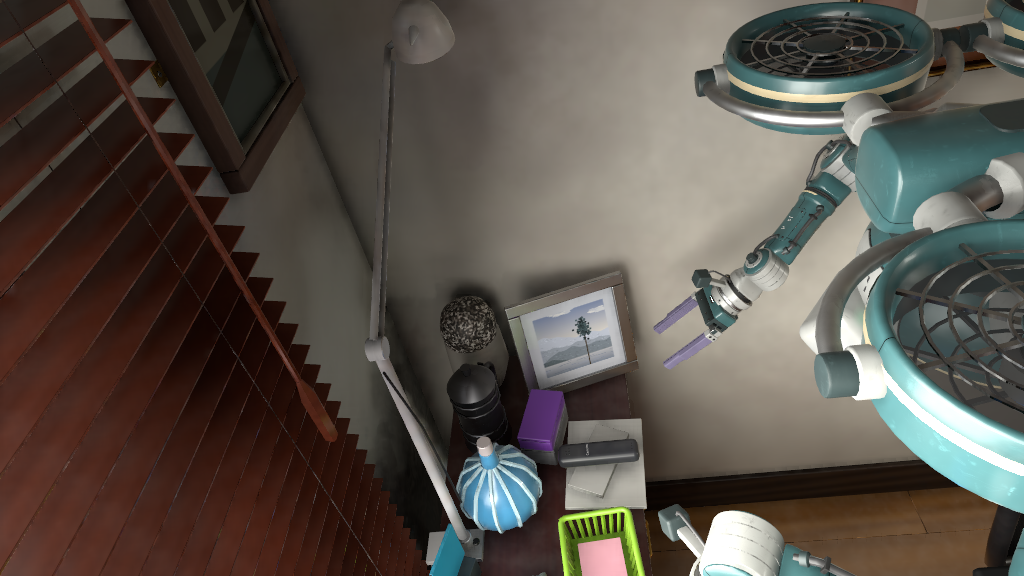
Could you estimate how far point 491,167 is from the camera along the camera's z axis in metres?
1.286

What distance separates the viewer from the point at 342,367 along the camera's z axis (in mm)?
1242

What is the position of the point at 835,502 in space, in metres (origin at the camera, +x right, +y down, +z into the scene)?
(0.932, 0.618, 1.946)

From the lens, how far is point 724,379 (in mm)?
1663

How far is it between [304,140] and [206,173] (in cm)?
49.2

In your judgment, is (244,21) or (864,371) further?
(244,21)

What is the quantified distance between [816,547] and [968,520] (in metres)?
0.413

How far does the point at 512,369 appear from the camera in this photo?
61.46 inches

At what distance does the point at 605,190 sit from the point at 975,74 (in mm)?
649

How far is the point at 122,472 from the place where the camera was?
0.585 m

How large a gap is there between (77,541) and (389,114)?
679mm

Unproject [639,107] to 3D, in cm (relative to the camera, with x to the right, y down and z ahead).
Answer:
(22.6, -32.0, 119.8)

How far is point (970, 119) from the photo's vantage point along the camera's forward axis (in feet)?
2.087

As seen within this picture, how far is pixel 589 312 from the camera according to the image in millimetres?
1407

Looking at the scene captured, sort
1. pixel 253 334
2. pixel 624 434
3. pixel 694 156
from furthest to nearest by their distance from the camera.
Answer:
1. pixel 624 434
2. pixel 694 156
3. pixel 253 334

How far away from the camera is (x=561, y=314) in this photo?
139.6 centimetres

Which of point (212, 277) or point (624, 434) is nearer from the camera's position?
point (212, 277)

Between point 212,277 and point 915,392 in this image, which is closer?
point 915,392

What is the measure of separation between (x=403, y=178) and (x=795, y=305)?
2.938ft

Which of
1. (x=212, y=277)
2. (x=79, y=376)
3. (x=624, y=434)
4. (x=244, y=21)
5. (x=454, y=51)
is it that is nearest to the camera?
(x=79, y=376)

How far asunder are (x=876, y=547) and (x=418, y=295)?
141.8 cm

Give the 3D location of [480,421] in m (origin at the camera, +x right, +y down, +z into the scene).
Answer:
(-0.062, 0.263, 1.332)

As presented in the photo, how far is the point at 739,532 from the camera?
547 millimetres
